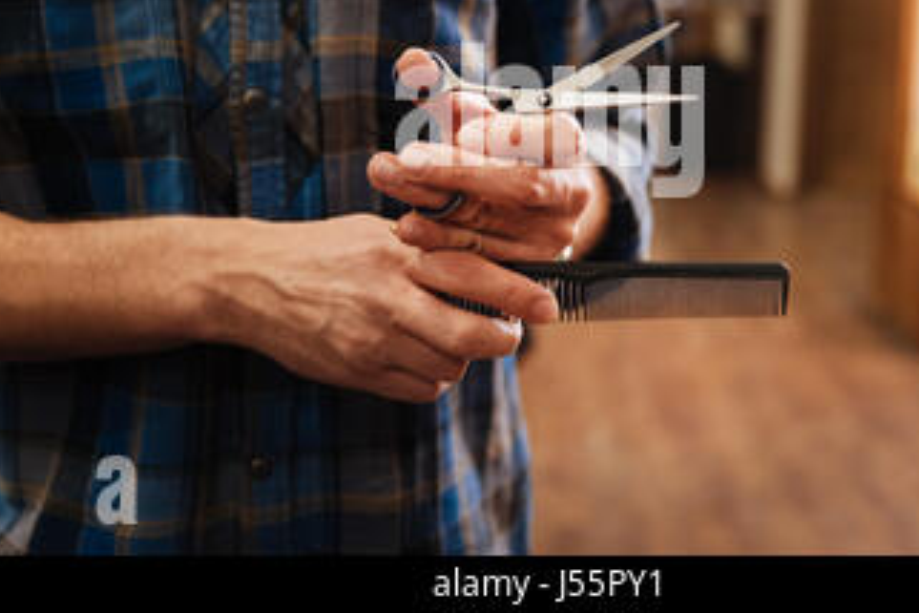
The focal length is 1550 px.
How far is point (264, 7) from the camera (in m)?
1.025
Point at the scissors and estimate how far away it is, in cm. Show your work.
Pixel: (565, 87)
Opposite edges: (419, 95), (694, 95)
Apparent size = 694 - 419 = 275 px
True size ~ 14.4 cm
Depth = focal length * true size / apparent size = 1550 * 14.4 / 275 = 81.2 cm
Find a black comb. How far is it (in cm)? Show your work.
Pixel: (657, 290)
Opposite edges: (448, 299), (788, 287)
Apparent size = sqrt((788 - 448)**2 + (299 - 287)**2) = 340 px
True size ~ 17.8 cm
Depth = focal length * true size / apparent size = 1550 * 17.8 / 340 = 81.1 cm
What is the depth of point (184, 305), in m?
0.964
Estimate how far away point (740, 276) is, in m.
0.806
